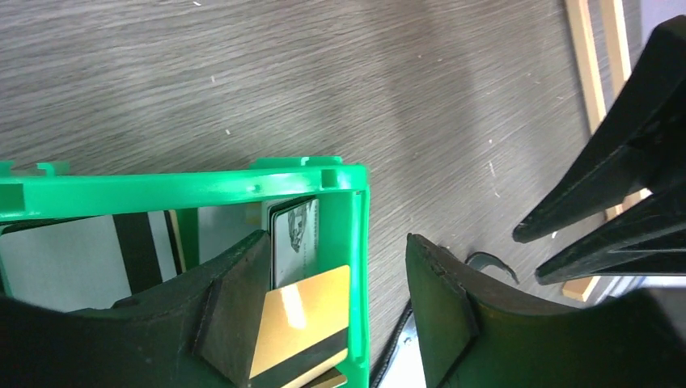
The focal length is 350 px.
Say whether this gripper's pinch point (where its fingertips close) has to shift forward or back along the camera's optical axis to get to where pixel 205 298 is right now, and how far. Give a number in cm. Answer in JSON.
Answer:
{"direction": "back", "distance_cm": 6.8}

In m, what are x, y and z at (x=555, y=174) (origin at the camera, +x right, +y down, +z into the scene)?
(0.233, -0.024, 0.381)

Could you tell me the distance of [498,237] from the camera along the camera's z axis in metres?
0.33

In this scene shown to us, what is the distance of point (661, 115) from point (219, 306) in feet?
0.61

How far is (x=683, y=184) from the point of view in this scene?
138 mm

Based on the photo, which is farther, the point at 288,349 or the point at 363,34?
the point at 363,34

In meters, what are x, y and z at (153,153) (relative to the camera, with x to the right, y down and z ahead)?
(-0.090, -0.021, 0.166)

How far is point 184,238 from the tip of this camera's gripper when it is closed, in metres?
0.07

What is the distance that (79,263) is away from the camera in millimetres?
135

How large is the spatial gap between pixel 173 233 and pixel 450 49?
23.7cm

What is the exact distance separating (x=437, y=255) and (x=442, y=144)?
18.1 cm

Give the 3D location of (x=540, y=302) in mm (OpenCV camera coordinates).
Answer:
(43, 23, 74)

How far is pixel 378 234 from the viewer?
0.25m

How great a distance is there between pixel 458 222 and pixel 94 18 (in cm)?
27.1

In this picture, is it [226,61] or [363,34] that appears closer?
[226,61]

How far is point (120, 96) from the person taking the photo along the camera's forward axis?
156 millimetres

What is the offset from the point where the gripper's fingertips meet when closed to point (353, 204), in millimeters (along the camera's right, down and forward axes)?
(8, -14, 19)

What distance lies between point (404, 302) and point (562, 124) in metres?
0.28

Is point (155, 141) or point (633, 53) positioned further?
point (633, 53)

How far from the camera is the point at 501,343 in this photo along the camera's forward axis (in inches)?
2.42

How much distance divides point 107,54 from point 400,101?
0.17 metres

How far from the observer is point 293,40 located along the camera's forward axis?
7.85 inches

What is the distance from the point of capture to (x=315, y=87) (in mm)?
210

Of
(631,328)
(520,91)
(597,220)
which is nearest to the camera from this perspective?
(631,328)

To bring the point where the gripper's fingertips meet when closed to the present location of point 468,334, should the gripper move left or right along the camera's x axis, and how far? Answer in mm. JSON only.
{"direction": "right", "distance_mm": 30}

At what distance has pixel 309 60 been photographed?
206mm

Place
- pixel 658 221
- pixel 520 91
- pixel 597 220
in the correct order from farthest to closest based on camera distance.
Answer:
1. pixel 597 220
2. pixel 520 91
3. pixel 658 221
